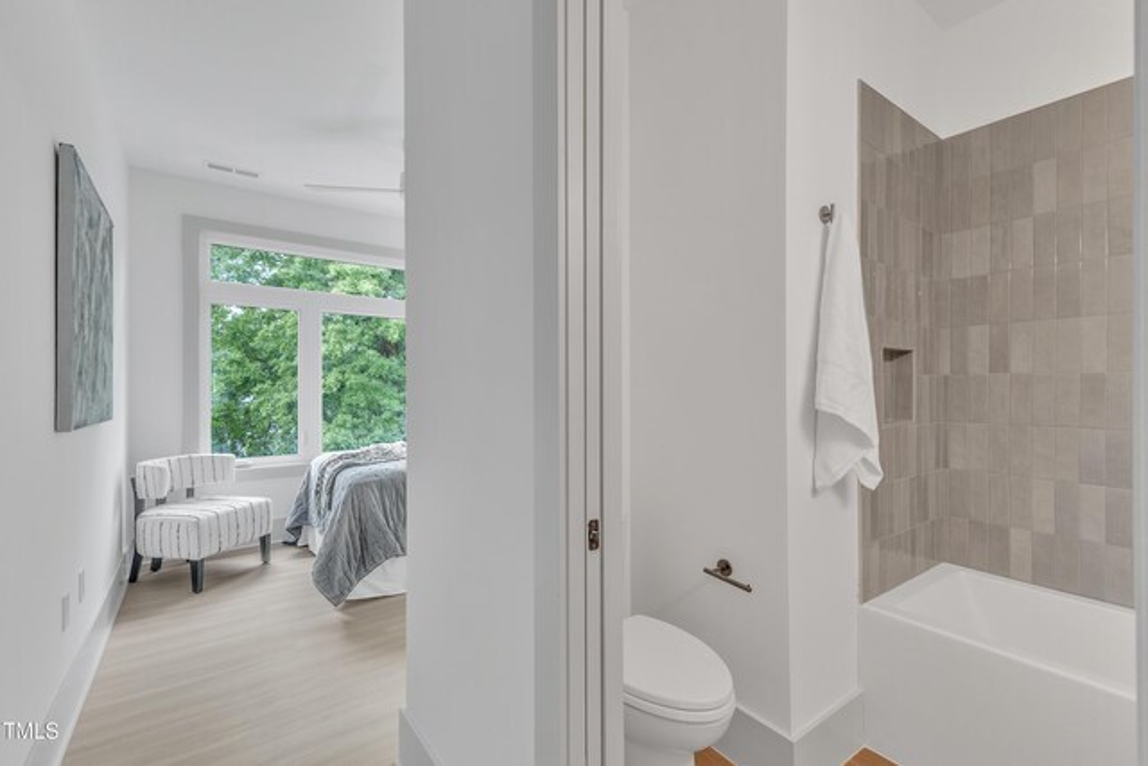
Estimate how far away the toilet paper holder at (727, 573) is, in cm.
188.5
